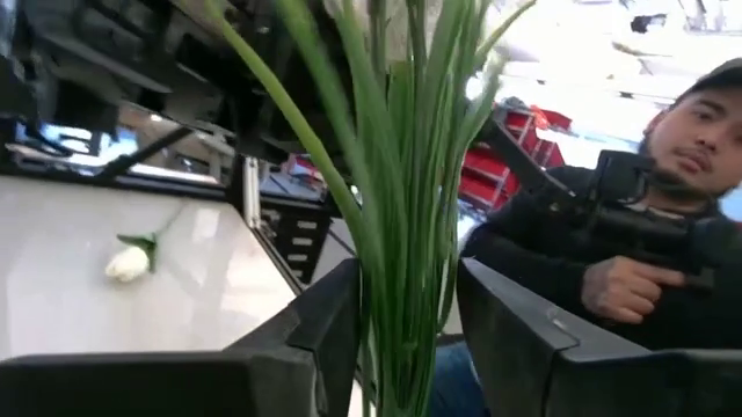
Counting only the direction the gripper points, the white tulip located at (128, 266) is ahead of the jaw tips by 27 centimetres.
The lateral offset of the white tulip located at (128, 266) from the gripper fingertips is 29 centimetres to the left.
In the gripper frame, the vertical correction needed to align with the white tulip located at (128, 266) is 14 centimetres down.
